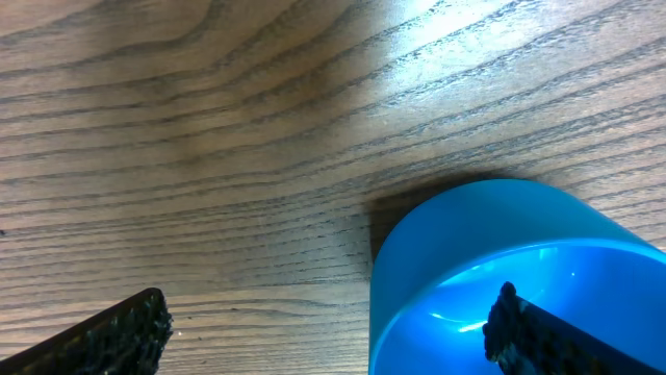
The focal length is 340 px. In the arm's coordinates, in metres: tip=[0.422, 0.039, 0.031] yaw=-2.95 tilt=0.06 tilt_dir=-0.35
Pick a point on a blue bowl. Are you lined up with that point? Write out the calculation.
Blue bowl: pixel (501, 230)
Going straight down, the gripper lands at: (337, 237)
Gap right in the image ~ 0.040 m
Gap up in the image ~ 0.029 m
Image right, in the arm's axes = (cos(yaw), sin(yaw)) = (cos(-2.95), sin(-2.95)) = (-0.982, -0.190)
Image up, in the arm's axes = (-sin(yaw), cos(yaw)) = (0.190, -0.982)
Move = gap right * image right + gap up * image up = 0.040 * (-0.982, -0.190) + 0.029 * (0.190, -0.982) = (-0.034, -0.036) m
New position = tip + move = (0.422, 0.039) + (-0.034, -0.036) = (0.388, 0.003) m
Distance to move = sqrt((-0.034)**2 + (-0.036)**2) = 0.050 m
Lined up (within 0.02 m)? 0.050 >= 0.02, so no
